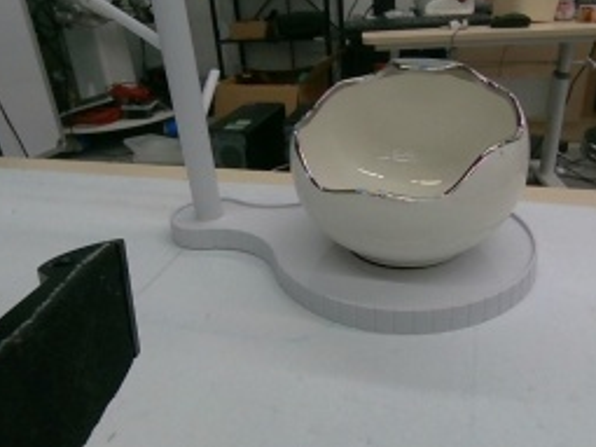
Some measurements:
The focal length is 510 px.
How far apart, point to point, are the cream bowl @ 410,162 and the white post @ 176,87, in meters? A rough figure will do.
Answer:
0.16 meters
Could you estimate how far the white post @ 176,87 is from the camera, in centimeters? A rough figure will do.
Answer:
33 centimeters
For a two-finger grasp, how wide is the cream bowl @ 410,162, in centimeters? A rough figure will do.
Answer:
13 centimeters
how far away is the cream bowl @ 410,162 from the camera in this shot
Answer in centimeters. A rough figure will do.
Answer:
34 centimeters
